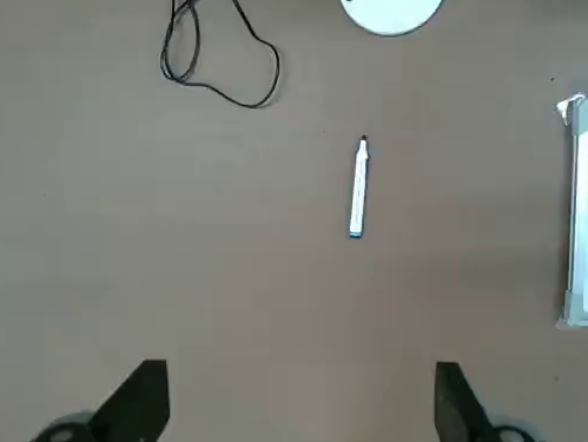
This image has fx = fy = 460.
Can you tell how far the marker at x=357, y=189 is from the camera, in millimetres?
608 millimetres

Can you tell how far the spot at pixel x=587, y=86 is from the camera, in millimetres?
548 millimetres

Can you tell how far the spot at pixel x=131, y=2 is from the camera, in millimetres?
635 millimetres

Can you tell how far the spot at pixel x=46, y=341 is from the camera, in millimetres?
721 millimetres

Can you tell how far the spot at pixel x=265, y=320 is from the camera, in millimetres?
658 millimetres

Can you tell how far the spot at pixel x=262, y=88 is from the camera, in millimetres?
619 millimetres

